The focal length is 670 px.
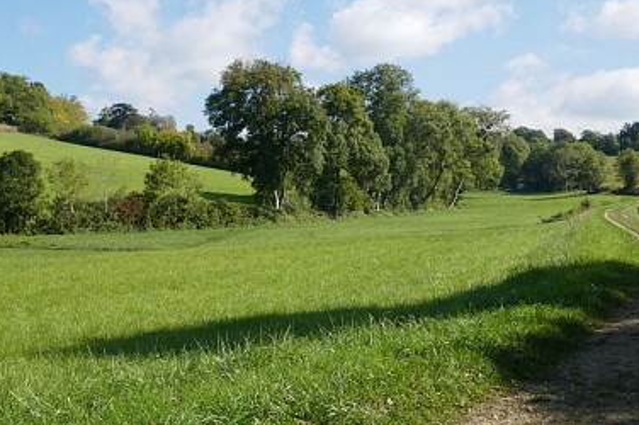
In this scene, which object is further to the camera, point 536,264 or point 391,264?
point 391,264

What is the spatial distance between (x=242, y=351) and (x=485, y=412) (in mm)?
3616

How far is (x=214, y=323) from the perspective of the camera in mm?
15780

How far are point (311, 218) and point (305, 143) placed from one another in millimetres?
8335

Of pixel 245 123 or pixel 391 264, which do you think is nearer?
pixel 391 264

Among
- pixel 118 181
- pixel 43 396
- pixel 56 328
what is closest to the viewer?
pixel 43 396

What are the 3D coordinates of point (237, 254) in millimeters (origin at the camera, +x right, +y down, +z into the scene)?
(-4306, 2140, 36014)

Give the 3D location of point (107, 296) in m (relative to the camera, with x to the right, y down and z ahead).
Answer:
(-6.91, 2.71, 22.72)

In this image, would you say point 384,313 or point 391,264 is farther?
point 391,264

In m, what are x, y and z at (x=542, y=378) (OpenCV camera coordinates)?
(2.85, 2.09, 8.51)

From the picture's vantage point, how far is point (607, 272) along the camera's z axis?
17.0 metres

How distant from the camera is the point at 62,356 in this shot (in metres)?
12.7

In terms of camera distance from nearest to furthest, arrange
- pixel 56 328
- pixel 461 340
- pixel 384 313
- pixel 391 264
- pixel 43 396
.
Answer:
1. pixel 43 396
2. pixel 461 340
3. pixel 384 313
4. pixel 56 328
5. pixel 391 264

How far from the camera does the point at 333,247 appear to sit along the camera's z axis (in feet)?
127

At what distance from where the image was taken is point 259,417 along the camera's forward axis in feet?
20.7

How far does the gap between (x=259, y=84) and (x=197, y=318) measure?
60.3 meters

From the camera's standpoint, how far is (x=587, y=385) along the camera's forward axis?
8106 mm

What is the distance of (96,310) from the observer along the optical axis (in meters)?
19.7

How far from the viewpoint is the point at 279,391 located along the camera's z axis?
6886 mm

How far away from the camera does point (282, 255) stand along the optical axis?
34386 mm

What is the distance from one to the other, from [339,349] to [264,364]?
102cm

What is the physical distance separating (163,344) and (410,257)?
62.9 ft

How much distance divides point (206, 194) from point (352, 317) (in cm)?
6802
